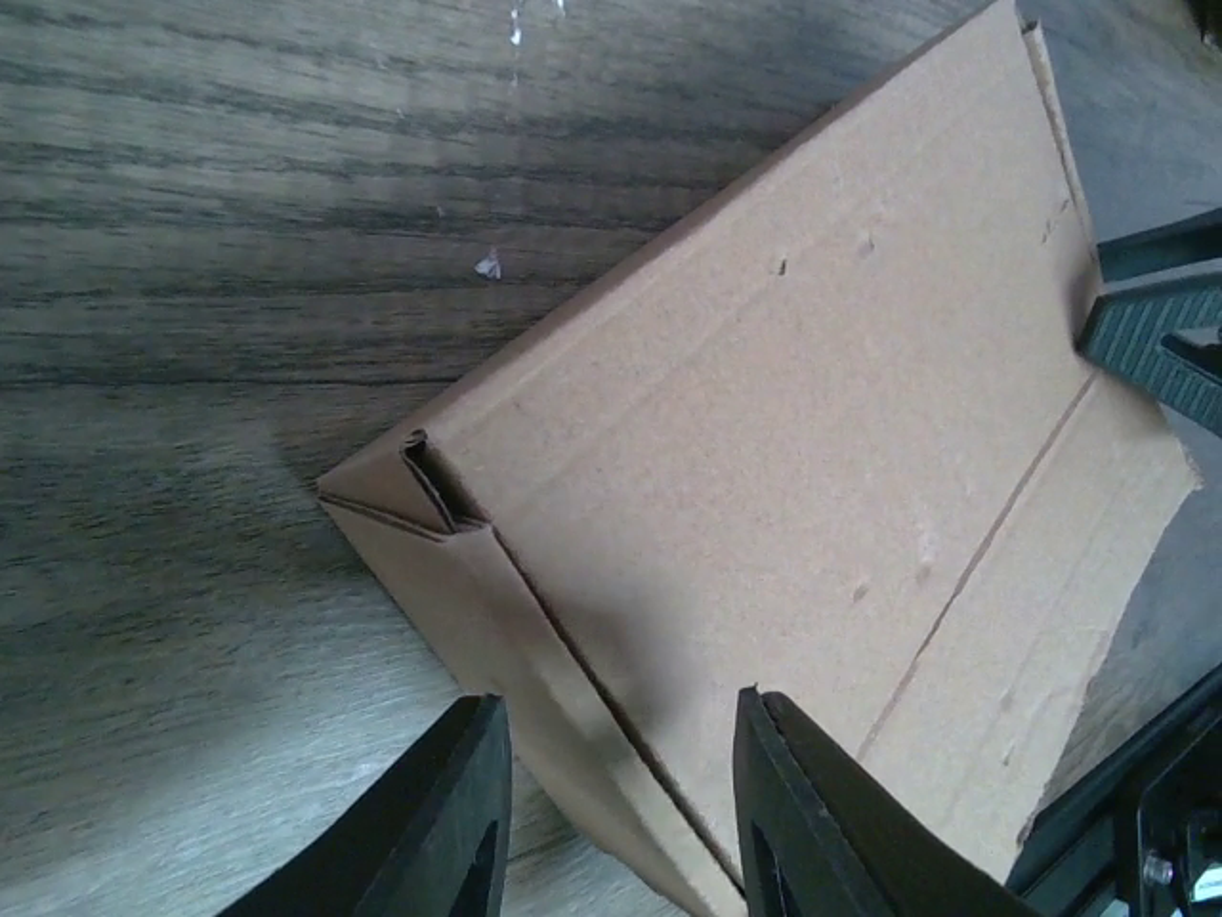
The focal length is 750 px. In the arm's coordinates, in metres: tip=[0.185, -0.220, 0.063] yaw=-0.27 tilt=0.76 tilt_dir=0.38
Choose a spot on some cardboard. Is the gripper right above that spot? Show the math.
Cardboard: at (812, 457)
Spot straight below the gripper: (600, 726)
Offset right in the picture ≈ 0.043 m
Offset up in the picture ≈ 0.036 m
Picture right, in the arm's axes = (cos(yaw), sin(yaw)) = (cos(-0.27), sin(-0.27)) = (0.964, -0.267)
Picture up, in the arm's axes = (-sin(yaw), cos(yaw)) = (0.267, 0.964)
Move = offset right × picture right + offset up × picture up = 0.043 × (0.964, -0.267) + 0.036 × (0.267, 0.964) = (0.051, 0.023) m
Goal = tip + move = (0.185, -0.220) + (0.051, 0.023) = (0.236, -0.197) m
Distance to move = √(0.051² + 0.023²) = 0.056 m
Lined up (within 0.02 m)? 0.056 ≥ 0.02, so no
